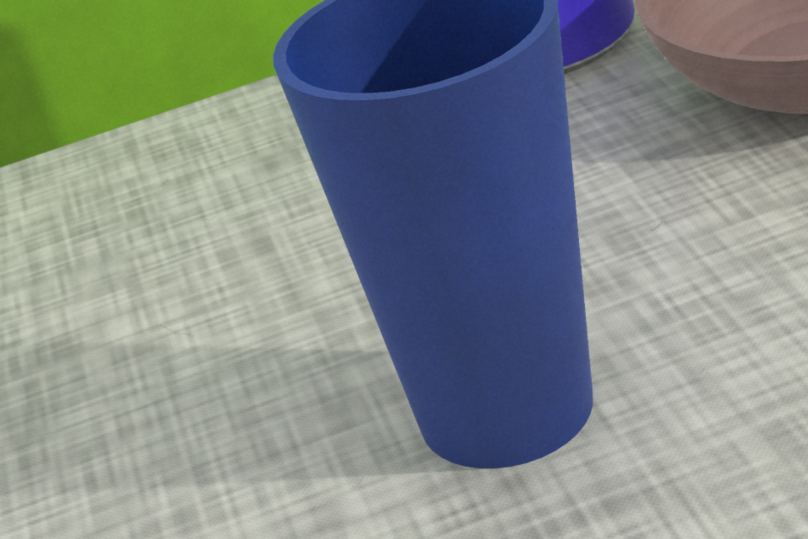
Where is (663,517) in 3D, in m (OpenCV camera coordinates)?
(0.061, 0.058, 0.397)

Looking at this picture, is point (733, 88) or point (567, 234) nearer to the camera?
point (567, 234)

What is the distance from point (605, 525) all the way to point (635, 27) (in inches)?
10.14

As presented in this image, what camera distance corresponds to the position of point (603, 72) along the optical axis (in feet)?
1.920

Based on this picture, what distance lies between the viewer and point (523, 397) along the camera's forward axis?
41.1 centimetres

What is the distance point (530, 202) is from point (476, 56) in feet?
0.168

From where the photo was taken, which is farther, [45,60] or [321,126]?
[45,60]

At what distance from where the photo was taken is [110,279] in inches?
21.39

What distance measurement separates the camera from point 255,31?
0.849m

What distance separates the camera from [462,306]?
39.1cm

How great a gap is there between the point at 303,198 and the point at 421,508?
0.167 metres

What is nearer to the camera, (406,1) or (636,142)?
(406,1)

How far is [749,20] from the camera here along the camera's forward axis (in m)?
0.576

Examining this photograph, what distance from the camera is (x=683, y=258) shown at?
482 mm

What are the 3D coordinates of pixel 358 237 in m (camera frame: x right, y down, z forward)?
(-0.010, -0.007, 0.391)

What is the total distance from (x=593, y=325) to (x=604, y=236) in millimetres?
44

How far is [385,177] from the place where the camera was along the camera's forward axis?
0.371 metres
